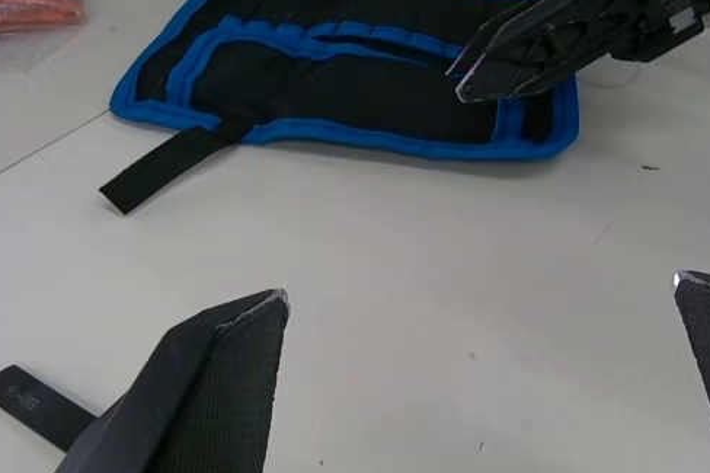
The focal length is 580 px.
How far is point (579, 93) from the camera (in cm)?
28.7
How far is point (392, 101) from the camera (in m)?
0.265
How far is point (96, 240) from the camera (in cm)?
21.6
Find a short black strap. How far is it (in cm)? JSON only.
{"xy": [189, 146], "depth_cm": 25.3}
